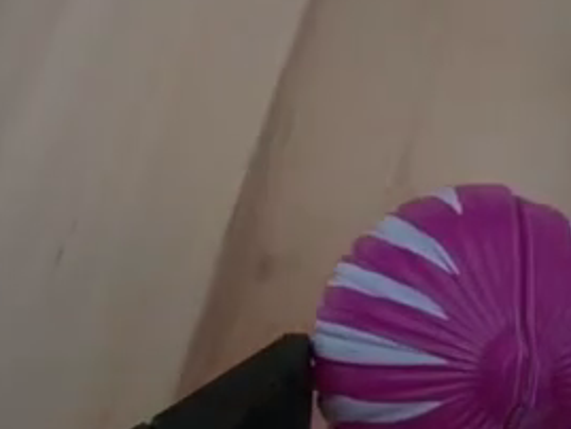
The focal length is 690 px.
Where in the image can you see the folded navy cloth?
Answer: Not found.
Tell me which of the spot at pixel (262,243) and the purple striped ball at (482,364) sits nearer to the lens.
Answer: The purple striped ball at (482,364).
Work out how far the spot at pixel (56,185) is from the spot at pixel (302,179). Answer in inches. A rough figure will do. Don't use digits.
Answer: Two inches.
